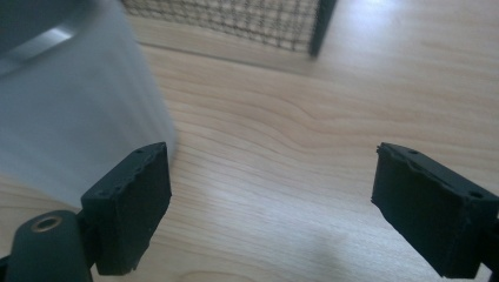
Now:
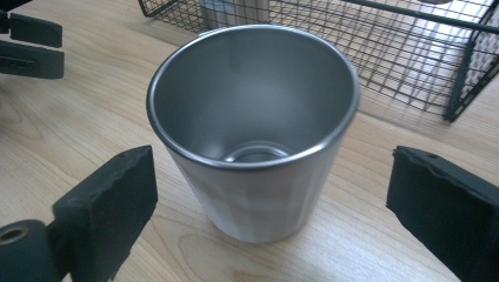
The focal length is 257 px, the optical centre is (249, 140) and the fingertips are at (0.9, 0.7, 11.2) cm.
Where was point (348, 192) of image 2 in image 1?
[214, 140]
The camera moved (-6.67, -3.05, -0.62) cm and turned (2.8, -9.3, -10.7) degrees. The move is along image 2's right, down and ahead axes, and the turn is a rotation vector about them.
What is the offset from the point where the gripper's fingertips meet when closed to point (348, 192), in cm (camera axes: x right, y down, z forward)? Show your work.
Same point in image 1: (214, 140)
Lens distortion: small
Corrected for the turn = (214, 140) rotated by (-2.8, 9.3, 10.7) degrees = (255, 150)
Parallax in x = 255 - 348 = -93 px
Pixels from centre = 255 - 249 = 6 px
Depth = (focal length · move right - pixels from centre · move ahead) / parallax = (257 · (-6.67) - 6 · (-0.62)) / (-93) = (-1714.19 - (-3.72)) / (-93) = -1710.47 / (-93) = 18.4 cm
Right of the camera = (x - centre x) · depth / focal length = (348 - 249) · 18.4 / 257 = 7.1 cm
Down from the camera = (y - centre y) · depth / focal length = (192 - 140) · 18.4 / 257 = 3.7 cm
Offset = (right, down, depth) - fingertips = (7.1, 3.7, 18.4) - (0.9, 0.7, 11.2) = (6.2, 3.0, 7.2) cm
Between the fingers? no
